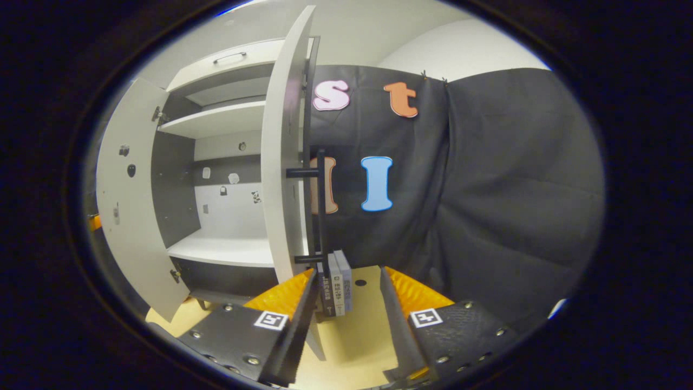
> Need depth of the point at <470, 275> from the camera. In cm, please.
68.9 cm.
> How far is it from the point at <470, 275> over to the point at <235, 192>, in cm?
125.5 cm.
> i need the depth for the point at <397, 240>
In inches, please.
39.5 in.
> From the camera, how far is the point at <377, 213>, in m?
0.954 m.
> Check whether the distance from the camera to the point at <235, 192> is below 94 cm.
Yes.
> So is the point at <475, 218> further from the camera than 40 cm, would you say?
Yes.
